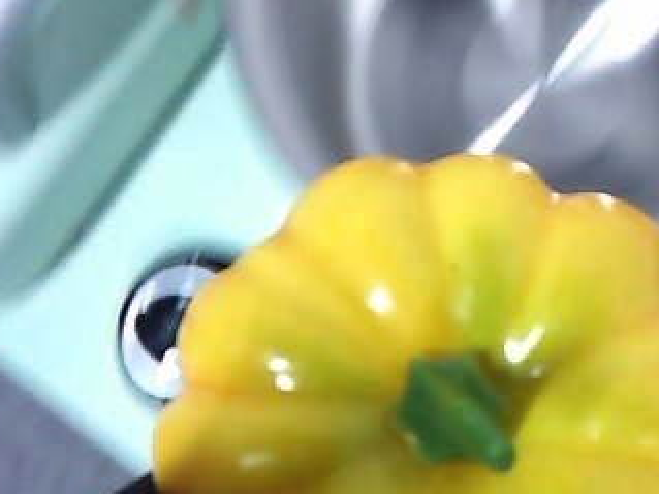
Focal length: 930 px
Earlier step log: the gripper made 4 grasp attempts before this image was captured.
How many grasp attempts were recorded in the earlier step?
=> The earlier step recorded 4 grasp attempts.
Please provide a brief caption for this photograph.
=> Yellow pumpkin-shaped object with green stem
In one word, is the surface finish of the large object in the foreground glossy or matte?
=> Glossy
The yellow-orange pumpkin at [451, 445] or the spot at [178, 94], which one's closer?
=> the yellow-orange pumpkin at [451, 445]
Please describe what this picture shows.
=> The picture shows a close view of a shiny, ribbed yellow object with a green stem, in front of a pale mint-green surface and a blurred grey metallic-looking area.
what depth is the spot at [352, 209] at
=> 11.3 cm
